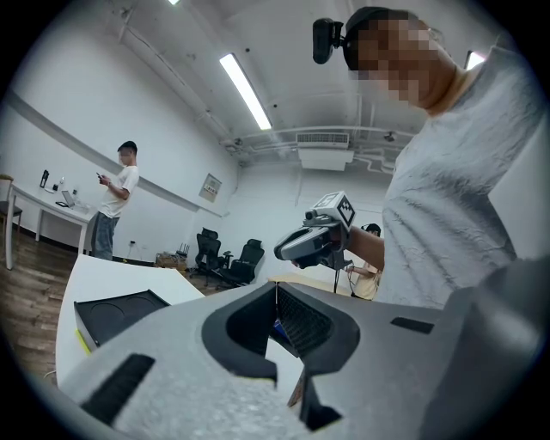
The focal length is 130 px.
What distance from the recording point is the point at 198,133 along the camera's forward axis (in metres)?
1.963

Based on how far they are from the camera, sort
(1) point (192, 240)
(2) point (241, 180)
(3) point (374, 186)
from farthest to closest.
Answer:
(2) point (241, 180) > (1) point (192, 240) > (3) point (374, 186)

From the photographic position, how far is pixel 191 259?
2.369 meters

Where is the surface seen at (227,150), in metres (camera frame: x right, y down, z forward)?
(-1.081, -1.568, 2.663)

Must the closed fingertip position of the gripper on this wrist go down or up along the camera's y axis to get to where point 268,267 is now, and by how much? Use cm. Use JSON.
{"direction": "down", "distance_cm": 81.5}

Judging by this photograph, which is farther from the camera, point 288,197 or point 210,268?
point 288,197

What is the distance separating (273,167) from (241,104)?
1474 mm

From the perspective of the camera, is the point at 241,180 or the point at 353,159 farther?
the point at 241,180

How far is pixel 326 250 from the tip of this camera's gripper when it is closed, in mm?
150

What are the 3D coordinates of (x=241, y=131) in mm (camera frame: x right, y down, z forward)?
(-672, -1764, 2253)

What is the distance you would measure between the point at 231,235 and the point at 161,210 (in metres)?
1.450

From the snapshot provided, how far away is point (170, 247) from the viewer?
79.02 inches

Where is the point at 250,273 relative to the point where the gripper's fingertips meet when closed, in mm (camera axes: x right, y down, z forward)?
(-398, 815, 1864)

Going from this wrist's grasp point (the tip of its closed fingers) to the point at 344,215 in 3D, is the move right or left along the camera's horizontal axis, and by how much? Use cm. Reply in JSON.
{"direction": "right", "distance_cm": 12.4}

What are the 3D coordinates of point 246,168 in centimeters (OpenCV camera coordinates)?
(-73.6, -132.9, 317.4)

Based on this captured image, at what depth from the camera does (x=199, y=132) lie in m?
1.972

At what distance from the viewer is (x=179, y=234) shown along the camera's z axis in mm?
2139

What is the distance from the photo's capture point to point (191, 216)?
2314 mm

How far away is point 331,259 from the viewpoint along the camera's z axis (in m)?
0.233

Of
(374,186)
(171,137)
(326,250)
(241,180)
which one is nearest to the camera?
(326,250)

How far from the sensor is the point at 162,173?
63.89 inches

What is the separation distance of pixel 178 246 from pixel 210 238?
32.69 inches

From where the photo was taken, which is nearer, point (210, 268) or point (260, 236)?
point (210, 268)

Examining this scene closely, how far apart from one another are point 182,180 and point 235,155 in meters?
1.415

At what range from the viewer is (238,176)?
10.329 ft

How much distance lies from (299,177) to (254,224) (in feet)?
4.363

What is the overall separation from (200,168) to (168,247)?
1.607 m
